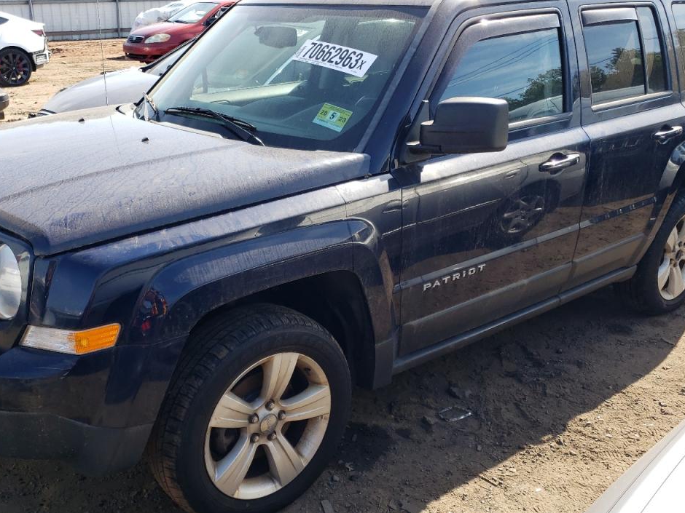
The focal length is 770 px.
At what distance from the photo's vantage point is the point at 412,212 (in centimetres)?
305

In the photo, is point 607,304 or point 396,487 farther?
point 607,304

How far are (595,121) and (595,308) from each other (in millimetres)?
1610

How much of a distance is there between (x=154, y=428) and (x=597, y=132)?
2.56 meters

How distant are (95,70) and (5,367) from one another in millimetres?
15878

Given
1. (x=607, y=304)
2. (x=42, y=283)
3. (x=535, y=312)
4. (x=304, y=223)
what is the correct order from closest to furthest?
(x=42, y=283) < (x=304, y=223) < (x=535, y=312) < (x=607, y=304)

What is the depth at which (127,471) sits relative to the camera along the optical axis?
10.4 ft

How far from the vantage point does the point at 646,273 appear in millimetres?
4653

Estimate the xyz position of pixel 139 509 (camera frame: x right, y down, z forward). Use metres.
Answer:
(-0.78, 0.98, 2.93)

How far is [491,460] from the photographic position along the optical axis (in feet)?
11.1

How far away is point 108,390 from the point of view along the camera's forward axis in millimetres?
2298

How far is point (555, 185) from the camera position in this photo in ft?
11.9

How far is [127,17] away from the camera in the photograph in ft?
85.1

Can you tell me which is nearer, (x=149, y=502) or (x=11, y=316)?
(x=11, y=316)

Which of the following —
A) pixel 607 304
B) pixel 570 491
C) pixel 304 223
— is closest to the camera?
pixel 304 223

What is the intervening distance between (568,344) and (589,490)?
1418mm

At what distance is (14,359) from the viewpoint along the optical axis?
7.38ft

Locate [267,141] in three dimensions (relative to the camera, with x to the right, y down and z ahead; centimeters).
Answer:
(-30, -47, 312)

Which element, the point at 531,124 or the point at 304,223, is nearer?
the point at 304,223

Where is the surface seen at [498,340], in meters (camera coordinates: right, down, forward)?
(0.90, 0.49, 4.54)

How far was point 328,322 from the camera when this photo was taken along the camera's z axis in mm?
3138

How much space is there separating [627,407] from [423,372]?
101cm

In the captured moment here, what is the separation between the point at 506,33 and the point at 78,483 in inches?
104
